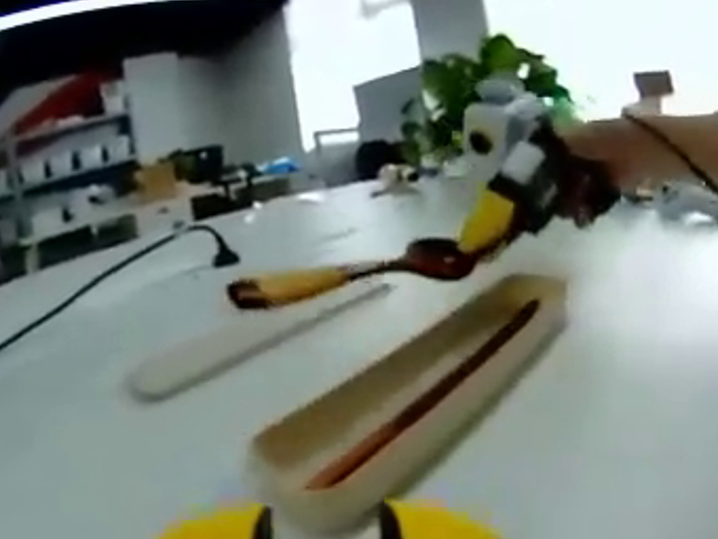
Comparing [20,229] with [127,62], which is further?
[127,62]

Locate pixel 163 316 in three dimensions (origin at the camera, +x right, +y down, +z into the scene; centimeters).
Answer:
(-19.3, 4.3, 40.5)

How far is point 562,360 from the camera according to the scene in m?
0.238

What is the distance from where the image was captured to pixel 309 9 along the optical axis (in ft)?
11.974

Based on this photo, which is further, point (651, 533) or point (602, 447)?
point (602, 447)

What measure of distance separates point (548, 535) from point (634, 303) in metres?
0.240

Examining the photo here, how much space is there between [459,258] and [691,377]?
0.165 m

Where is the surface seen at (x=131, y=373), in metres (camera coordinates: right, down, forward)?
(-0.166, 0.073, 0.287)

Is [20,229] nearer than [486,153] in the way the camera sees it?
No

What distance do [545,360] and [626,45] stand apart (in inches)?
95.65

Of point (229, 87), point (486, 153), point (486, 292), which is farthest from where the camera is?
point (229, 87)

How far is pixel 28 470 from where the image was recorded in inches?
6.94

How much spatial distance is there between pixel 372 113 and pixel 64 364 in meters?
2.861

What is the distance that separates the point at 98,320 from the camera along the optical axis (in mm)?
425

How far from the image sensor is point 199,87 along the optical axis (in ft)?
15.681

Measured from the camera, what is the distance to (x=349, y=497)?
0.452ft

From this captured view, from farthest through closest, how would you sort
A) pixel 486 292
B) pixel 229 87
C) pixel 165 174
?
pixel 229 87 > pixel 165 174 > pixel 486 292

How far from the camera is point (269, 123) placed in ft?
14.966

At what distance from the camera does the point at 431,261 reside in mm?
272

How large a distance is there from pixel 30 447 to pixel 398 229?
21.44 inches

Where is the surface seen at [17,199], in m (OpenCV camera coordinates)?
(-3.524, -0.832, 3.572)

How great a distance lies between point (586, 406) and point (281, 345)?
0.207 metres

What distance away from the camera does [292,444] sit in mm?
180
